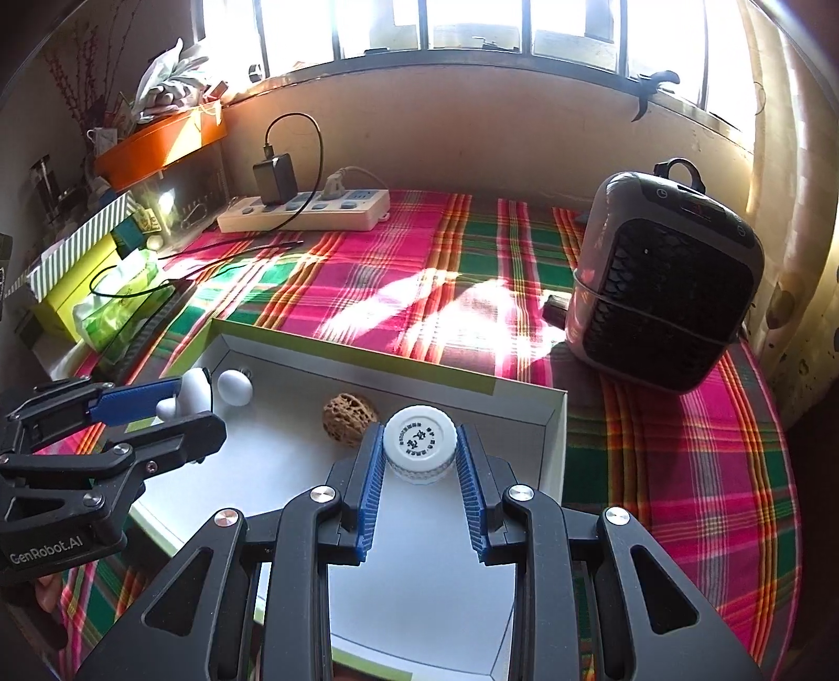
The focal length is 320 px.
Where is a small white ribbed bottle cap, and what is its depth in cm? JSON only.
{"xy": [420, 446], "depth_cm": 10.9}
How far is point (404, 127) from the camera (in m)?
0.39
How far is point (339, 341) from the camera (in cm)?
22.9
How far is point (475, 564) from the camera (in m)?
0.13
